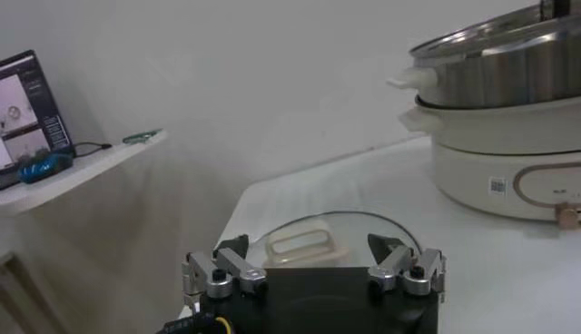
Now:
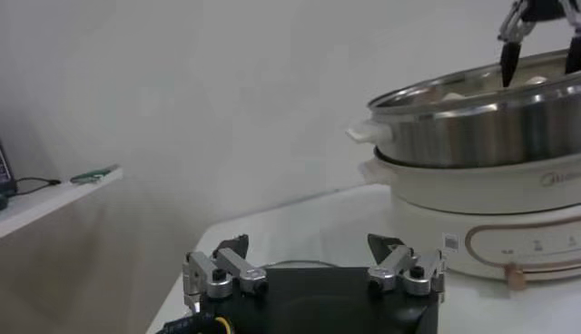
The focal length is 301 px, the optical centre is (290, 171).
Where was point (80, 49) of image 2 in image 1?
[121, 16]
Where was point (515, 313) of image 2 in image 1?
[564, 251]
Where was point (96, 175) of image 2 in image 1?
[146, 135]
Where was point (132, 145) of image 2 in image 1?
[173, 109]
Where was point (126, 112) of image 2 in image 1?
[166, 76]
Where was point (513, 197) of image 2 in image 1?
[569, 133]
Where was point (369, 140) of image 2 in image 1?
[412, 85]
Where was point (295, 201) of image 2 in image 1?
[331, 160]
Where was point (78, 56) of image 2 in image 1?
[119, 24]
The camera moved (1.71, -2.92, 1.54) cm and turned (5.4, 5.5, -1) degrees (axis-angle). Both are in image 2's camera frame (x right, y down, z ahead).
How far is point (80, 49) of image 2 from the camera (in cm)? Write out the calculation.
Match in image 1: (121, 16)
Lens distortion: small
With the camera's turn undone = (121, 16) rotated by (-5.4, -5.5, 1) degrees = (92, 39)
Parallax in x = 92 - 80 = 12 px
Pixels from centre = 92 - 290 = -198 px
Depth = (focal length * move right - pixels from centre * move ahead) / parallax = (301 * 1.71 - (-198) * 1.54) / 12 = (514.71 - (-304.92)) / 12 = 819.63 / 12 = 68.3 cm
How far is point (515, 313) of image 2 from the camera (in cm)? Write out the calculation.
Match in image 1: (564, 251)
Lens distortion: small
With the camera's turn undone = (564, 251) rotated by (-5.4, -5.5, 1) degrees = (521, 279)
Parallax in y = 279 - 313 = -34 px
Pixels from centre = 279 - 171 = 108 px
Depth = (focal length * move down - pixels from centre * move ahead) / parallax = (301 * (-2.92) - 108 * 1.54) / (-34) = (-878.92 - 166.32) / (-34) = -1045.24 / (-34) = 30.7 cm
